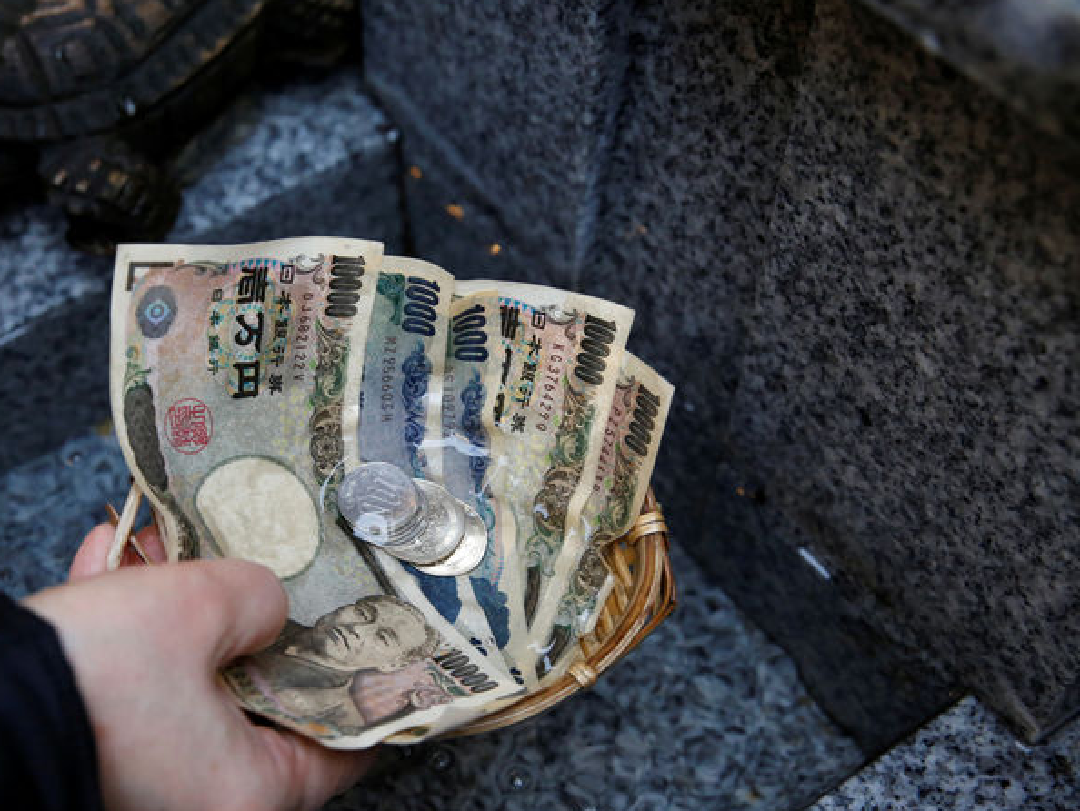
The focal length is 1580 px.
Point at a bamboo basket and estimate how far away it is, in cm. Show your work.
Location: (613, 620)
Opposite edges: (471, 735), (670, 540)
Apparent size = √((670 − 471)² + (735 − 540)²) = 279 px
Actual size ≈ 7.3 cm
Distance = focal length × actual size / apparent size = 1580 × 7.3 / 279 = 41.3 cm
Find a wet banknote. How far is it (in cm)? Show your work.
Location: (279, 471)
Opposite edges: (188, 246), (380, 737)
Apparent size = √((380 − 188)² + (737 − 246)²) = 527 px
Actual size ≈ 15.2 cm
Distance = focal length × actual size / apparent size = 1580 × 15.2 / 527 = 45.6 cm
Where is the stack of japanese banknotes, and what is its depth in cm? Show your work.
Location: (411, 402)
Opposite edges: (117, 282), (597, 610)
Apparent size = √((597 − 117)² + (610 − 282)²) = 581 px
Actual size ≈ 16.8 cm
Distance = focal length × actual size / apparent size = 1580 × 16.8 / 581 = 45.7 cm
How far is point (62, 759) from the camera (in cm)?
33.0
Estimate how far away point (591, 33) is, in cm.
44.1
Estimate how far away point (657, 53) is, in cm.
44.1
